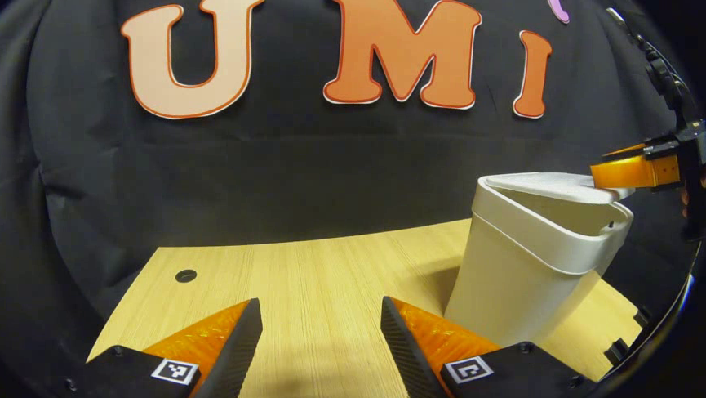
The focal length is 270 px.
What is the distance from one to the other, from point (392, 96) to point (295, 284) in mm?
523

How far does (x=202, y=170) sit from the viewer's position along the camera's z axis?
50.6 cm

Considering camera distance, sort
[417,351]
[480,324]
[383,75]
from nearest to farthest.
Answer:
[417,351] < [480,324] < [383,75]

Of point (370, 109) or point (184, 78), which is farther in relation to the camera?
point (370, 109)

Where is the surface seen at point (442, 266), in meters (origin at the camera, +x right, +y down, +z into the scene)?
(0.235, 0.197, 0.628)

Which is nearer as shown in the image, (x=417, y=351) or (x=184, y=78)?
(x=417, y=351)

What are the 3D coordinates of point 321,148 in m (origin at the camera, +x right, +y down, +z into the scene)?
(-0.067, -0.126, 0.561)

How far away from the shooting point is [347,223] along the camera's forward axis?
69.3 cm

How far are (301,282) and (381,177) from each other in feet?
1.12

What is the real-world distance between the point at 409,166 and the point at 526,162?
0.48m

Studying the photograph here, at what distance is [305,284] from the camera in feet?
1.80

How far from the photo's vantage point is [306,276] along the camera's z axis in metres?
0.58

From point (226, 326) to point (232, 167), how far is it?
0.49 metres

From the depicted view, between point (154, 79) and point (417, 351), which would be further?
point (154, 79)

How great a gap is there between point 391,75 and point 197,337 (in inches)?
22.96

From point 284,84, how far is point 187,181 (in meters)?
0.33

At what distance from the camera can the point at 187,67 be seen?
0.38 metres

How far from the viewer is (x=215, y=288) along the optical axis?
1.618 feet

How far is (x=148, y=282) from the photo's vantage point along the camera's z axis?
1.486 feet

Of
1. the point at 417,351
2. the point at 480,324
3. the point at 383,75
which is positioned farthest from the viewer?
the point at 383,75

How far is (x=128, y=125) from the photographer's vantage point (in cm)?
39.5

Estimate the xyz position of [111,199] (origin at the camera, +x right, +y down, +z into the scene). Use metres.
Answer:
(-0.578, 0.009, 0.431)

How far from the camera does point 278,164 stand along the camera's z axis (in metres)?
0.55
